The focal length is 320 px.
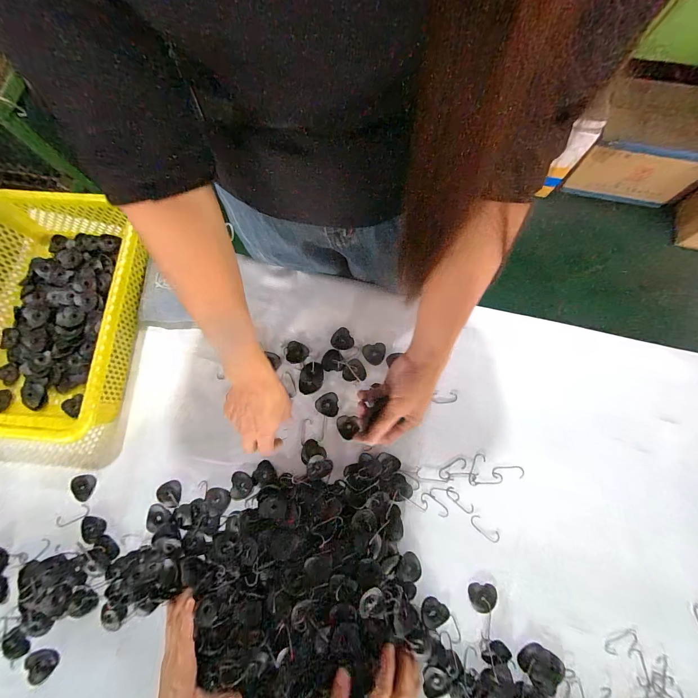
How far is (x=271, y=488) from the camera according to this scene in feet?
1.502

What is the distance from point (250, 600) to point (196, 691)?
99mm

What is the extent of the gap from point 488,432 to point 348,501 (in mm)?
226

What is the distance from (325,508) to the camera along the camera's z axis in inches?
17.55

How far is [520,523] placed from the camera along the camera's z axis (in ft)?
1.476

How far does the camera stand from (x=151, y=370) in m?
0.512

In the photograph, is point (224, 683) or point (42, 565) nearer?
point (224, 683)

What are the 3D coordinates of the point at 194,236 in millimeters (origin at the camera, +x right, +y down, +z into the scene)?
(-140, -102, 294)

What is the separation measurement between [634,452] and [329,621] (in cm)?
47.4

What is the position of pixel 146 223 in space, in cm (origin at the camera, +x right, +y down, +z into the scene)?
(-16.9, -10.5, 27.0)

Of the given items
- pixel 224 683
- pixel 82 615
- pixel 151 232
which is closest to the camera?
pixel 151 232

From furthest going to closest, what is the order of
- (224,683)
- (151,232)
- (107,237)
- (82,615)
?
1. (107,237)
2. (82,615)
3. (224,683)
4. (151,232)

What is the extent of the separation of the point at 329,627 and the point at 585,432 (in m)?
0.441

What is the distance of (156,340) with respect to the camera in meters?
0.521

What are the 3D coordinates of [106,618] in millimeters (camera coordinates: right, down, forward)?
(-324, 360, 433)

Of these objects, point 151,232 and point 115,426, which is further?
point 115,426

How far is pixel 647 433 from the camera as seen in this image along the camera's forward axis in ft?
1.526

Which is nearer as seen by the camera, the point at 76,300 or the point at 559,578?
the point at 559,578

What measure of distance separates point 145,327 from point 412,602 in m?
0.563

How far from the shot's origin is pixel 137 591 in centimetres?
43.1

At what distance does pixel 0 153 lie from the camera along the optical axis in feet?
3.281

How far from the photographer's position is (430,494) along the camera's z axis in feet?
1.510

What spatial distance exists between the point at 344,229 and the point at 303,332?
195 millimetres
